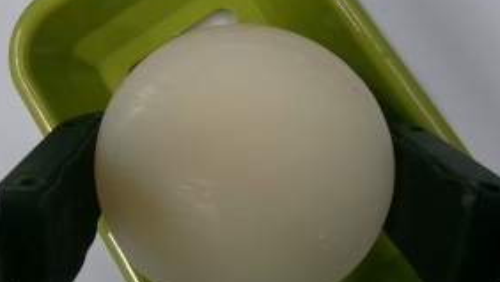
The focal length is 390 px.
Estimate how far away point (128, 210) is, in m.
0.08
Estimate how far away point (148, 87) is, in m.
0.08
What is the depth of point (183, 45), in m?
0.08
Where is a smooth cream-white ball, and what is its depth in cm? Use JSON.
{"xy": [247, 158], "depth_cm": 7.1}
